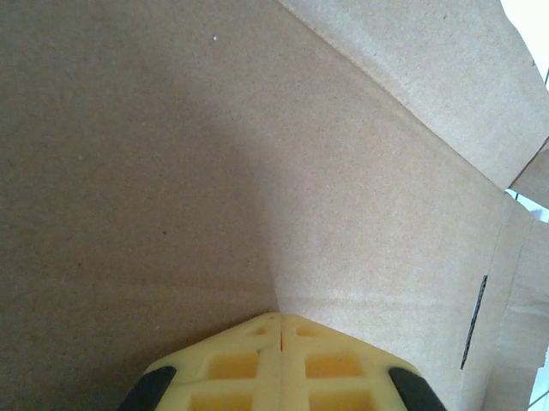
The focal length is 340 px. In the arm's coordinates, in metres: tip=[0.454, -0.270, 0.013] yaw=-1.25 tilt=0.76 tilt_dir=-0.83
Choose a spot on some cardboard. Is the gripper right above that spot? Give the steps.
Cardboard: pixel (208, 173)
Spot straight below the gripper: (271, 326)
Error right in the picture ~ -0.019 m
Error up in the picture ~ 0.044 m
Picture right, in the arm's axes = (cos(yaw), sin(yaw)) = (cos(-1.25), sin(-1.25)) = (0.315, -0.949)
Picture up, in the arm's axes = (-sin(yaw), cos(yaw)) = (0.949, 0.315)
Move = error right * picture right + error up * picture up = -0.019 * (0.315, -0.949) + 0.044 * (0.949, 0.315) = (0.036, 0.032) m
Goal = tip + move = (0.454, -0.270) + (0.036, 0.032) = (0.490, -0.238) m
Length of the move = sqrt(0.036**2 + 0.032**2) = 0.048 m
Lined up (within 0.02 m)? 0.048 >= 0.02, so no
